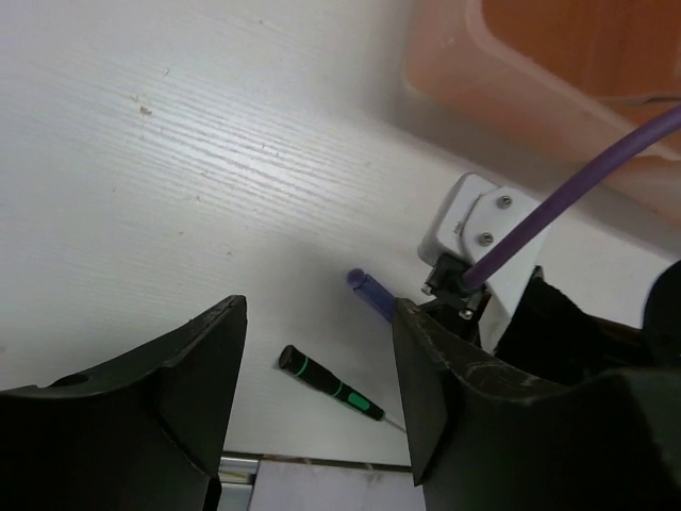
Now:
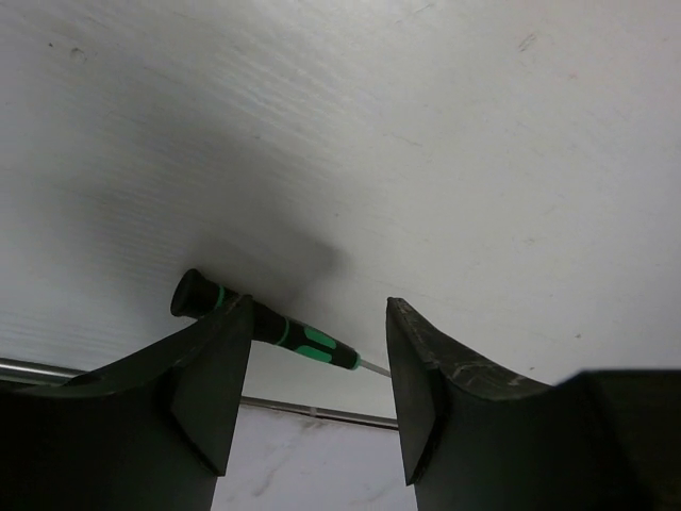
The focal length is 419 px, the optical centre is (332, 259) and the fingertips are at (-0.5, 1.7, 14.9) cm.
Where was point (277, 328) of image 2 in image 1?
[332, 383]
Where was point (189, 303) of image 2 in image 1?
[291, 363]
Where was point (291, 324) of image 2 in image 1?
[343, 386]
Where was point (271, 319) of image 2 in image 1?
[330, 378]
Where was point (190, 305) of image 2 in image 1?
[292, 364]
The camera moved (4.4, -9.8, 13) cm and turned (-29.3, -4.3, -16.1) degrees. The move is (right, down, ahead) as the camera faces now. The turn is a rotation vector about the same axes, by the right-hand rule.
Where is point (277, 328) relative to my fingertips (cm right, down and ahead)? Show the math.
Match in image 1: (332, 383)
Lens distortion: small
Without the rotation = (332, 383) rotated by (29.3, 4.3, 16.1) degrees = (360, 166)
Disparity in y = 166 - 328 = -162 px
Pixels from centre = 166 - 259 = -93 px
Depth = (focal length * move down - pixels from centre * move ahead) / disparity = (419 * (-9.8) - (-93) * 13) / (-162) = (-4106.2 - (-1209)) / (-162) = -2897.2 / (-162) = 17.9 cm
Right of the camera = (x - centre x) * depth / focal length = (277 - 332) * 17.9 / 419 = -2.3 cm
Down from the camera = (y - centre y) * depth / focal length = (328 - 259) * 17.9 / 419 = 2.9 cm
From the fingertips = (right, down, depth) - fingertips = (-2.3, 2.9, 17.9) - (-0.5, 1.7, 14.9) = (-1.8, 1.2, 3.0) cm
Would the fingertips close on that exact spot? no
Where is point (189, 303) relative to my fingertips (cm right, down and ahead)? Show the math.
Match in image 1: (291, 363)
Lens distortion: small
Without the rotation = (291, 363) rotated by (29.3, 4.3, 16.1) degrees = (326, 135)
Disparity in y = 135 - 303 = -168 px
Pixels from centre = 135 - 259 = -124 px
Depth = (focal length * move down - pixels from centre * move ahead) / disparity = (419 * (-9.8) - (-124) * 13) / (-168) = (-4106.2 - (-1612)) / (-168) = -2494.2 / (-168) = 14.8 cm
Right of the camera = (x - centre x) * depth / focal length = (189 - 332) * 14.8 / 419 = -5.1 cm
Down from the camera = (y - centre y) * depth / focal length = (303 - 259) * 14.8 / 419 = 1.6 cm
From the fingertips = (right, down, depth) - fingertips = (-5.1, 1.6, 14.8) - (-0.5, 1.7, 14.9) = (-4.6, -0.1, -0.1) cm
Would the fingertips close on that exact spot? maybe
